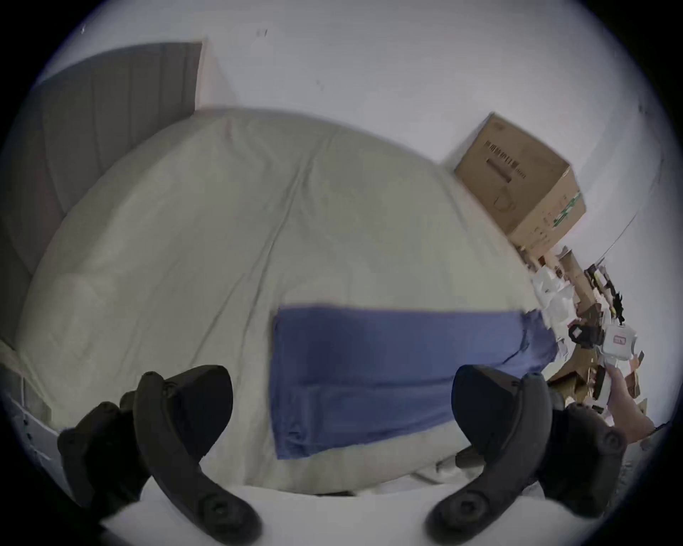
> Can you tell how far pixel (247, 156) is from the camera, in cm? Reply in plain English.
Along the camera's viewing axis, pixel (247, 156) is 38.4cm out.
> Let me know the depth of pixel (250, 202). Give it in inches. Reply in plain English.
From where the picture was taken, pixel (250, 202) is about 11.8in away.
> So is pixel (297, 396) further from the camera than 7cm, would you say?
yes
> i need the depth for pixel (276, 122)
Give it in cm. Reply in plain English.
Pixel (276, 122) appears at a camera distance of 59.6cm.
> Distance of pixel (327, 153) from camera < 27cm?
no
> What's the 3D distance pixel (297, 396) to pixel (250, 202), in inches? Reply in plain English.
The real-world distance between pixel (297, 396) and pixel (250, 202) is approximately 11.5in.
